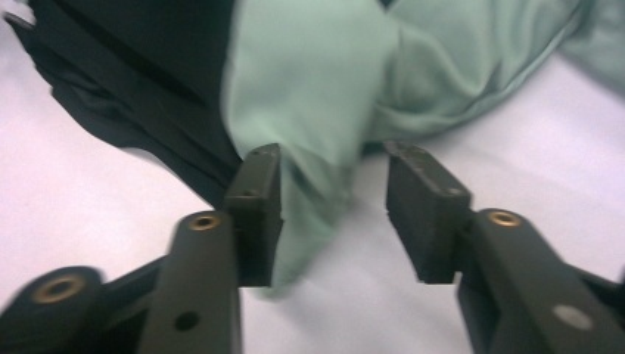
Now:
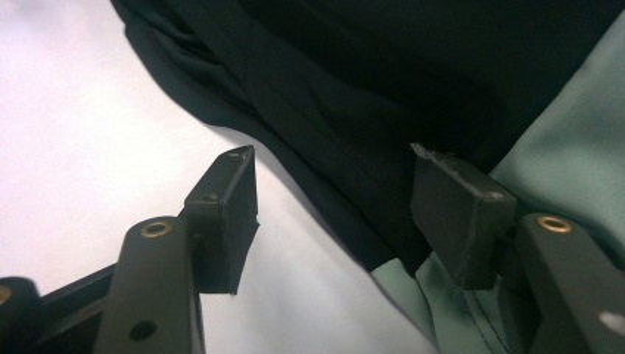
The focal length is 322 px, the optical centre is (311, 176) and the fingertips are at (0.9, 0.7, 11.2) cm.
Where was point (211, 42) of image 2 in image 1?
[107, 84]
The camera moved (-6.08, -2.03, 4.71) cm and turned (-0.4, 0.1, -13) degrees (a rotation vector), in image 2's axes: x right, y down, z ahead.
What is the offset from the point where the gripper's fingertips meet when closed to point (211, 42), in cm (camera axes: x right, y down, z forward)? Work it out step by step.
In image 1: (107, 84)
Lens distortion: small
Corrected for the turn = (107, 84) rotated by (0.4, -0.1, 13) degrees = (132, 38)
Disparity in x = 132 − 211 = -79 px
Pixels from centre = 132 − 311 = -179 px
Depth = (focal length × move right − pixels from centre × move ahead) ÷ disparity = (322 × (-6.08) − (-179) × 4.71) ÷ (-79) = (-1957.76 − (-843.09)) ÷ (-79) = -1114.67 ÷ (-79) = 14.1 cm
Right of the camera = (x − centre x) × depth ÷ focal length = (211 − 311) × 14.1 ÷ 322 = -4.4 cm
Down from the camera = (y − centre y) × depth ÷ focal length = (42 − 176) × 14.1 ÷ 322 = -5.9 cm
Offset = (right, down, depth) − fingertips = (-4.4, -5.9, 14.1) − (0.9, 0.7, 11.2) = (-5.3, -6.6, 2.9) cm
Between the fingers? no
